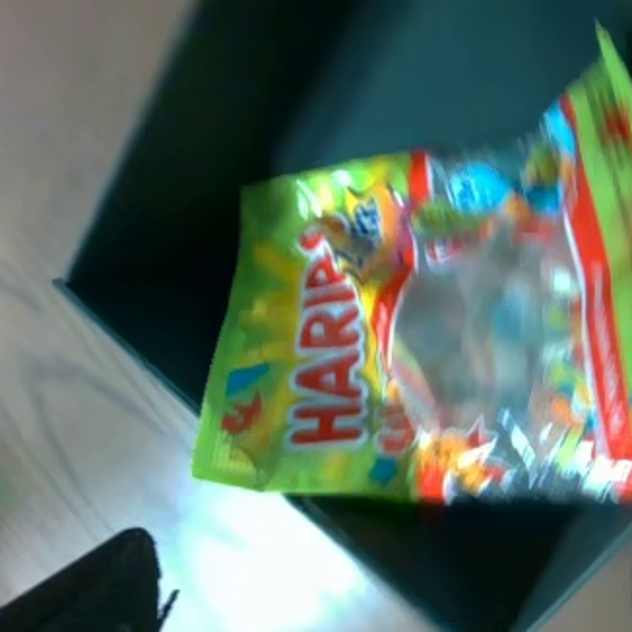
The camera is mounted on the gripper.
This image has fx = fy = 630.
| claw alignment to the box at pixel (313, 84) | left by 3 centimeters, then up by 6 centimeters |
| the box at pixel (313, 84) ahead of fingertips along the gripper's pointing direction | 21 centimeters |
